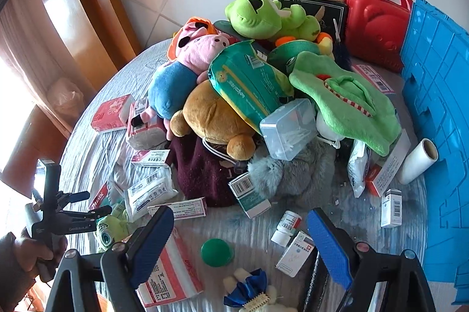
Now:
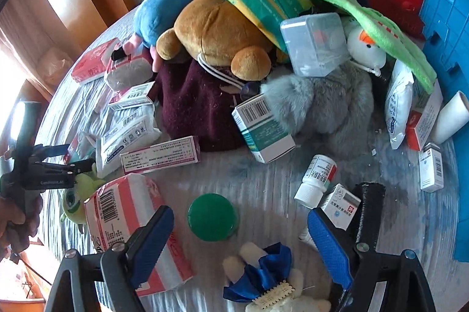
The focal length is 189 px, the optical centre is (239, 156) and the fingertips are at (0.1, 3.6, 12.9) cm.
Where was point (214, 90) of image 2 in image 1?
[215, 166]
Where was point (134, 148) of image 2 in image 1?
[158, 202]
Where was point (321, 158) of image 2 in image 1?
[289, 213]
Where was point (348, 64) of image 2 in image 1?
[314, 141]
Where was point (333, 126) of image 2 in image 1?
[299, 191]
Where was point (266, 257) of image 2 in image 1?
[250, 277]
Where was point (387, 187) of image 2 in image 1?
[347, 229]
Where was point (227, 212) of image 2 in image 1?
[225, 249]
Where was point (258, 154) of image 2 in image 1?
[245, 213]
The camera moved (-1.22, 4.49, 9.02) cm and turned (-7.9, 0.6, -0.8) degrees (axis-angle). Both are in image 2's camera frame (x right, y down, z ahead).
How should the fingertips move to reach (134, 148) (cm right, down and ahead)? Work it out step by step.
Same point in image 1: (158, 202)
Lens distortion: too large to triangulate
Depth by eye: about 20.4 cm
Right of the camera: about -12.7 cm
Down from the camera: about -1.0 cm
From the fingertips = (right, down, depth) - fingertips = (-12.7, -1.0, 20.4) - (0.1, 3.6, 12.9) = (-12.8, -4.6, 7.5) cm
Would closing now pinch that exact spot? no
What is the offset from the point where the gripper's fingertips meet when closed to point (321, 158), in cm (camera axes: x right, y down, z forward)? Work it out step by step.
Same point in image 1: (289, 213)
Lens distortion: small
Without the rotation = (289, 213) rotated by (7.9, -0.6, 0.8) degrees = (285, 186)
Shift in x = 285 - 321 = -36 px
Pixels from centre = 285 - 239 = 46 px
Depth = (focal length * move right - pixels from centre * move ahead) / shift = (189 * (-1.22) - 46 * 9.02) / (-36) = (-230.58 - 414.92) / (-36) = -645.5 / (-36) = 17.9 cm
Right of the camera: about 8.3 cm
Down from the camera: about 0.2 cm
From the fingertips = (right, down, depth) - fingertips = (8.3, 0.2, 17.9) - (0.1, 3.6, 12.9) = (8.2, -3.4, 5.0) cm
Would closing now pinch that exact spot? no
